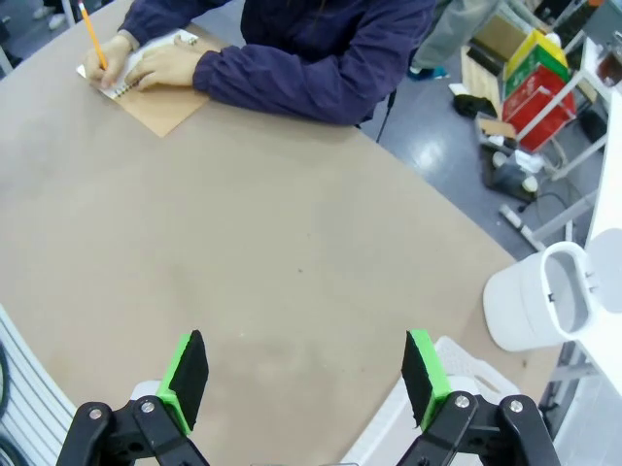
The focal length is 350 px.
(1) Which is farther from the spot the photo was taken from, the spot at pixel (383, 388) or the spiral notebook located at (160, 102)?
Solution: the spiral notebook located at (160, 102)
(2) From where this photo was taken, how far away is the spot at pixel (132, 117)? [cm]
Solution: 50.6 centimeters
(3) What distance is the white round bin located at (539, 306) from the camera at? [cm]
Solution: 37.4 centimeters
(4) How far away from the viewer does the spot at pixel (357, 422) sit? [cm]
Solution: 41.1 centimeters
(5) Give me the range from the camera to the spot at pixel (545, 331). [cm]
Solution: 37.4 centimeters
(6) Depth reading at the spot at pixel (541, 222)? [cm]
Solution: 174.4 centimeters
